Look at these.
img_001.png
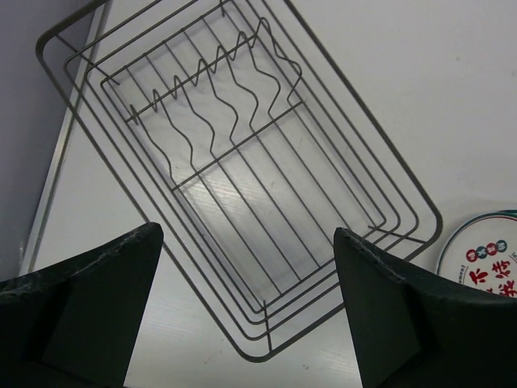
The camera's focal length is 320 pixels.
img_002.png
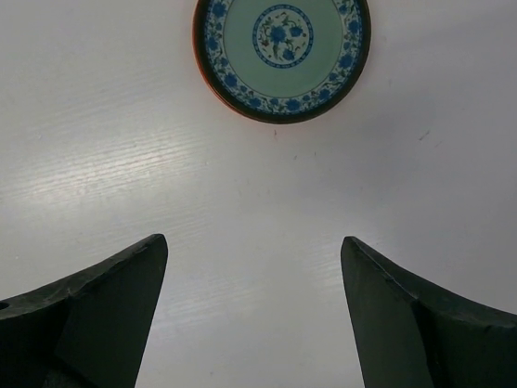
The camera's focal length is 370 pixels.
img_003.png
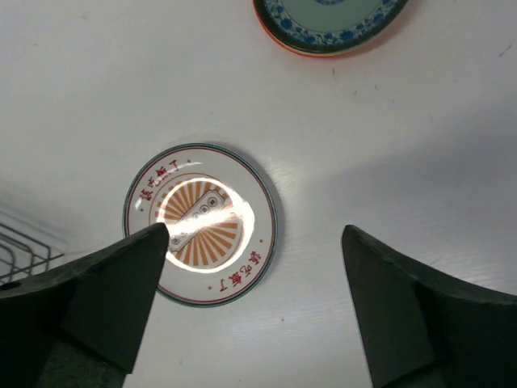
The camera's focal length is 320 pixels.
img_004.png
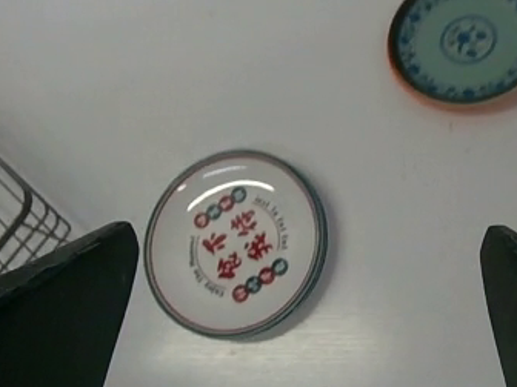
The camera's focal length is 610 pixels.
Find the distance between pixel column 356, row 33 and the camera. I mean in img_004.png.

622 millimetres

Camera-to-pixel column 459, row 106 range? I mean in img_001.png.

438 millimetres

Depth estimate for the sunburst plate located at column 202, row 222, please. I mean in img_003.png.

358 millimetres

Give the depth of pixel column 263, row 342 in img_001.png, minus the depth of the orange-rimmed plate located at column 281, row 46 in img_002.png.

99 millimetres

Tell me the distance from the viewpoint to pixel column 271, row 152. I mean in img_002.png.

354 millimetres

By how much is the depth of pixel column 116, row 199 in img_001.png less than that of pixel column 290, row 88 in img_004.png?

204 millimetres

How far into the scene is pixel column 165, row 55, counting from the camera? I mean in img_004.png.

700 millimetres

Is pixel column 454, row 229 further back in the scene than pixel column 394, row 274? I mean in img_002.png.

Yes

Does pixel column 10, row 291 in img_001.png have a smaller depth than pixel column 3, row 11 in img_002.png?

Yes

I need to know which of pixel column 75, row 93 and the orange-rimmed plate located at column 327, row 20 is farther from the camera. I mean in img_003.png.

Pixel column 75, row 93

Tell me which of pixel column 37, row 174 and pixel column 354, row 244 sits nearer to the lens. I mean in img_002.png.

Pixel column 354, row 244

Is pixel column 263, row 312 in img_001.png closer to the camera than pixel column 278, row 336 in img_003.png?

No

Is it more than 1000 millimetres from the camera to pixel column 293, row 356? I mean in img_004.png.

No

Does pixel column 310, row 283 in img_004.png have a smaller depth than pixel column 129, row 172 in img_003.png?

No

